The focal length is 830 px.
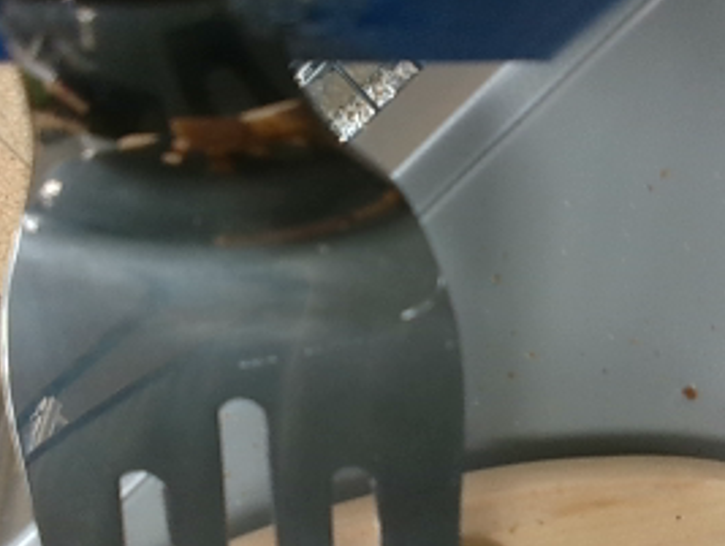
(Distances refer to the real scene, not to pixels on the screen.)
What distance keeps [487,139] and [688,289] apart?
1.90 inches

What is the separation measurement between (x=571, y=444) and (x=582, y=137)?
6.1 cm

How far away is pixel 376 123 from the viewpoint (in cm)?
16.5

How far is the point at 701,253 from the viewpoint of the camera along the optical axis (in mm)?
156

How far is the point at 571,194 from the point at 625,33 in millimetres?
29

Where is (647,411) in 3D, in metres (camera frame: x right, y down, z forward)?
(0.056, 0.027, 0.164)

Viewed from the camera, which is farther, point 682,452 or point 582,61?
point 682,452

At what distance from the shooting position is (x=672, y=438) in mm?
166

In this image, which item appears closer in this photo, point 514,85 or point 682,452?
point 514,85

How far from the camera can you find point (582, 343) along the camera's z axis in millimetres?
160

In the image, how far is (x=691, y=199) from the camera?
0.501 feet

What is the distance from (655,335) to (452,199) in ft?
0.157

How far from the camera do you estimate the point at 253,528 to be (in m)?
0.168

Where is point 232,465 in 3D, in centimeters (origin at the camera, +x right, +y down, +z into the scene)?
(-2.6, 3.8, 16.4)

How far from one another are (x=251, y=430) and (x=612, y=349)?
72mm

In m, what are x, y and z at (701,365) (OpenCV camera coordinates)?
(0.066, 0.018, 0.162)

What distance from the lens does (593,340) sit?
0.525 feet

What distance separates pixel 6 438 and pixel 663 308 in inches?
6.04

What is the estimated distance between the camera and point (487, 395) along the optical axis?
162 mm

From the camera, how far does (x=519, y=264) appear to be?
15.5 cm
